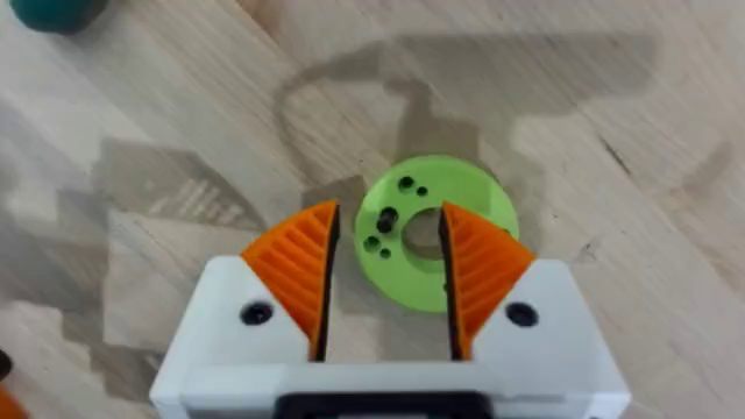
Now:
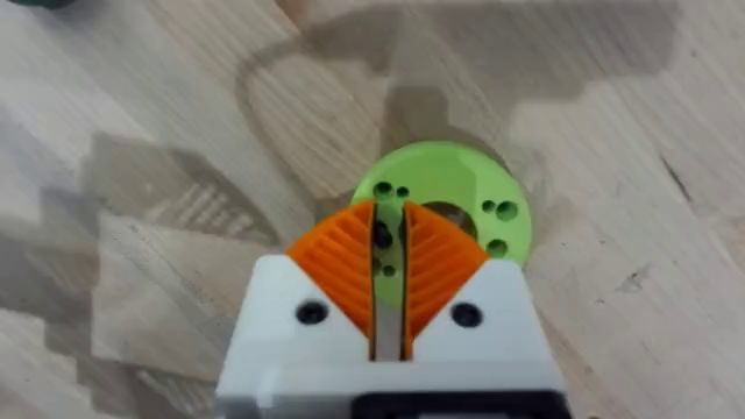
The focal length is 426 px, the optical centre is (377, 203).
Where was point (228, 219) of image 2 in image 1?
[220, 210]
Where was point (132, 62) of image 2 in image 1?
[134, 76]
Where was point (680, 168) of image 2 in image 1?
[618, 145]
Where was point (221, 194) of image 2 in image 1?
[214, 189]
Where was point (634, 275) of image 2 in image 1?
[588, 246]
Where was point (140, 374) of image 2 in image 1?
[147, 358]
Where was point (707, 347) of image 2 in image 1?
[662, 311]
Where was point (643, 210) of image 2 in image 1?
[588, 185]
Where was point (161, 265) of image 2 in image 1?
[163, 256]
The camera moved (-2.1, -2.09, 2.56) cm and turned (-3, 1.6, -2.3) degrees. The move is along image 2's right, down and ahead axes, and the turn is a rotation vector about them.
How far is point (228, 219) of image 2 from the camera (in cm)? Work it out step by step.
Same point in image 1: (220, 210)
Lens distortion: small
With the camera's turn undone = (220, 210) rotated by (3, -1.6, 2.3) degrees = (206, 181)
Shift in y = 181 − 219 = -38 px
Pixels from centre = 181 − 203 = -22 px
Depth = (focal length × move down − pixels from centre × move ahead) ÷ shift = (426 × (-2.09) − (-22) × 2.56) ÷ (-38) = (-890.34 − (-56.32)) ÷ (-38) = -834.02 ÷ (-38) = 21.9 cm
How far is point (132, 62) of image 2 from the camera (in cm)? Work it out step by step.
Same point in image 1: (134, 76)
Lens distortion: small
With the camera's turn undone = (134, 76) rotated by (3, -1.6, 2.3) degrees = (119, 39)
Shift in y = 39 − 62 = -23 px
Pixels from centre = 39 − 203 = -164 px
Depth = (focal length × move down − pixels from centre × move ahead) ÷ shift = (426 × (-2.09) − (-164) × 2.56) ÷ (-23) = (-890.34 − (-419.84)) ÷ (-23) = -470.5 ÷ (-23) = 20.5 cm
